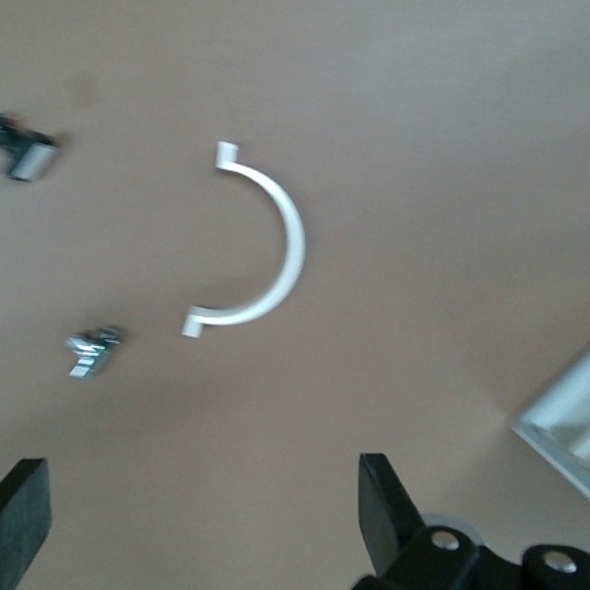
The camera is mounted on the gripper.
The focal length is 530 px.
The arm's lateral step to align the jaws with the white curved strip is 2.9 cm to the left.
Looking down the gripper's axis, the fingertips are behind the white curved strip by 36.4 cm.
